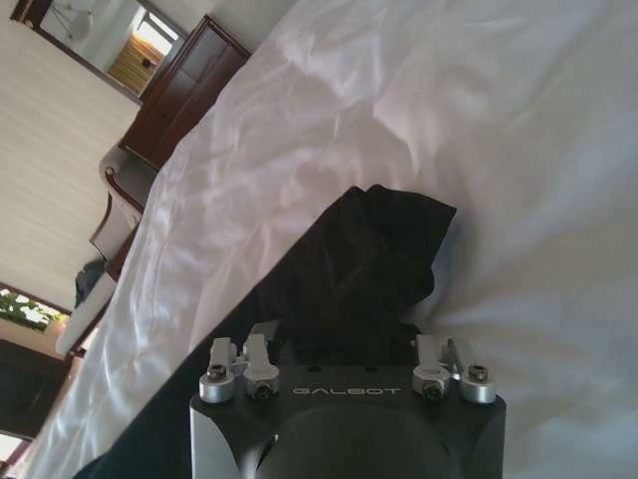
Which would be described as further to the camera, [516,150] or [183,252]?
[183,252]

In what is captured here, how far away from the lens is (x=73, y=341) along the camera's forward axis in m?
3.489

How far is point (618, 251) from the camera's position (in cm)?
14.8

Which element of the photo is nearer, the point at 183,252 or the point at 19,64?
the point at 183,252

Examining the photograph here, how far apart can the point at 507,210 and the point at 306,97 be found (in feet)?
1.424

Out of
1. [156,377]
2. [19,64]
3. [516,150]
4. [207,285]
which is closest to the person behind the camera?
[516,150]

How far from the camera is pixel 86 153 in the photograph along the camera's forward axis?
11.170ft

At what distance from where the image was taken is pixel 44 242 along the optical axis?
3.742 meters

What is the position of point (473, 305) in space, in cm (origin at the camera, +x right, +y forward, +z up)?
(7.7, 19.0, -3.1)

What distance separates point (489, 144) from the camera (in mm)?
222

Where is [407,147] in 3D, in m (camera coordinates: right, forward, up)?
(0.070, 0.298, 0.072)

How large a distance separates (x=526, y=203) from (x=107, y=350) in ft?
2.207

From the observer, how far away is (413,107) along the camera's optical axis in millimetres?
306

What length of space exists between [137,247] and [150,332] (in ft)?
1.896

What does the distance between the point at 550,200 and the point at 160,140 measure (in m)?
3.209

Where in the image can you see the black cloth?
(369, 259)

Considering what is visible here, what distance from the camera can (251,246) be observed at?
43.5cm

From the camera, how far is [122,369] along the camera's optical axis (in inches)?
21.39
